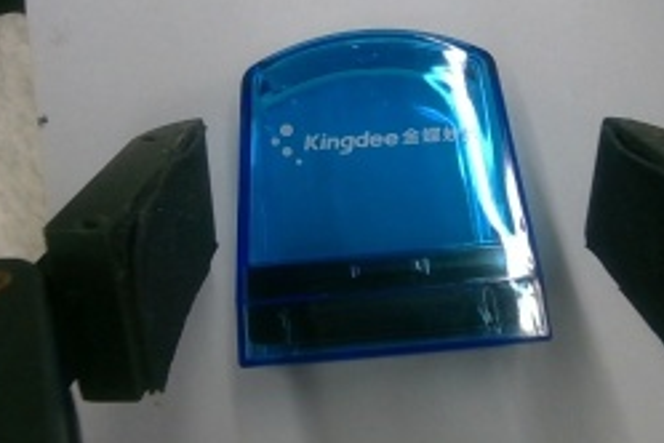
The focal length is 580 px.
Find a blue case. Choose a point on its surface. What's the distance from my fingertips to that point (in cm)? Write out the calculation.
Where the fingertips would meet: pixel (405, 204), depth ≈ 11.2 cm
Blue case: pixel (390, 268), depth ≈ 9.6 cm
Forward = object depth - fingertip depth = 9.6 - 11.2 = -1.6 cm
Right of the fingertips ≈ -0.4 cm
Down from the fingertips ≈ 1.0 cm
Straight-line distance = sqrt(forward^2 + right^2 + down^2) = sqrt((-1.6)^2 + (-0.4)^2 + 1.0^2) = 1.9 cm
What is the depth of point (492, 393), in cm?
10.6
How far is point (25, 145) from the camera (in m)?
0.24
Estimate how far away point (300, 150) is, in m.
0.10
